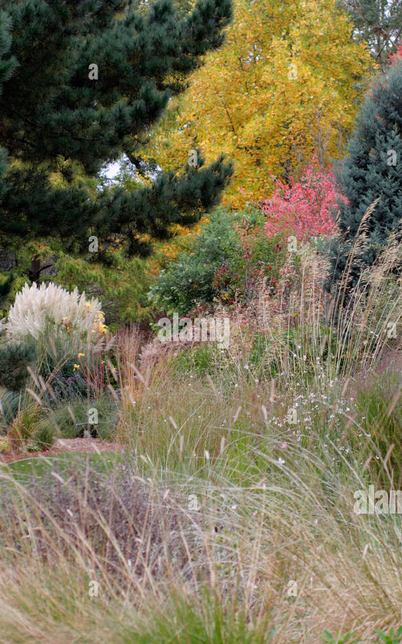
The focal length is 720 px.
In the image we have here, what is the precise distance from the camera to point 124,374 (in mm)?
7003

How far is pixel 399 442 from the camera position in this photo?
15.2 ft

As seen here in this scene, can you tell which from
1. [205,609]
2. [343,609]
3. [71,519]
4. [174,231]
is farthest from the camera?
[174,231]

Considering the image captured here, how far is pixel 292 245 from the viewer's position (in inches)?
306

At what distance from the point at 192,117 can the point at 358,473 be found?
18.5 meters

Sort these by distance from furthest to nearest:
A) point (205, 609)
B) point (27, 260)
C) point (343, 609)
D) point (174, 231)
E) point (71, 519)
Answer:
point (27, 260), point (174, 231), point (71, 519), point (343, 609), point (205, 609)

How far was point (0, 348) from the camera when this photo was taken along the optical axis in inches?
271

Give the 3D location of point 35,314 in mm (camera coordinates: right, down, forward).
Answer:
(-2321, -104, 10100)

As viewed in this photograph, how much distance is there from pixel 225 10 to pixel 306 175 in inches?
357

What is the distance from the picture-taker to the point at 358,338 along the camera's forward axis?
18.1 feet

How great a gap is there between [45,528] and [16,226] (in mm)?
5291

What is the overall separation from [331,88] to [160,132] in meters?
4.87

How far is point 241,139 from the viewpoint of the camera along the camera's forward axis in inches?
753

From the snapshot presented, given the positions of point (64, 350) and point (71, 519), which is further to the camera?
point (64, 350)

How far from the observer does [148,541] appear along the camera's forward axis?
257 cm

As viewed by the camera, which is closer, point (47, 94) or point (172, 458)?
point (172, 458)

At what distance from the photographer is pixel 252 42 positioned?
21134mm

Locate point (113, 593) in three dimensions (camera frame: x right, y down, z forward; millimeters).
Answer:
(-282, 882, 2286)

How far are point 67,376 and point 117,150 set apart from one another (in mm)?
2860

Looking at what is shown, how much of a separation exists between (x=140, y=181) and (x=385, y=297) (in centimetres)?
1637

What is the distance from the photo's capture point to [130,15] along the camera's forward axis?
893 cm

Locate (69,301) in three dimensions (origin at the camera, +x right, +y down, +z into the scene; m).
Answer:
(-1.92, -0.29, 10.58)

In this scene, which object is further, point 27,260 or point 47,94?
point 27,260
